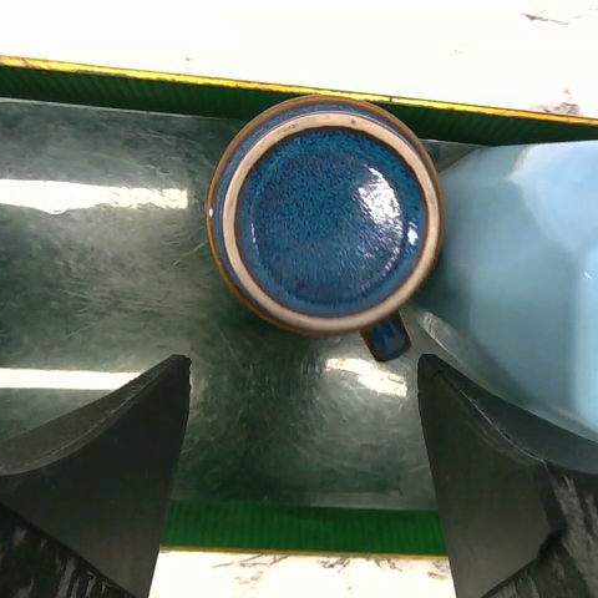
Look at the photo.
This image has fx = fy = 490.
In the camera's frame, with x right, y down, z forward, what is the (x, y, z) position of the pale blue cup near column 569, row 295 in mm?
(47, -1, 92)
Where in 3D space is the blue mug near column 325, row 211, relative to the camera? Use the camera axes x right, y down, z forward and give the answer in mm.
(1, -21, 113)
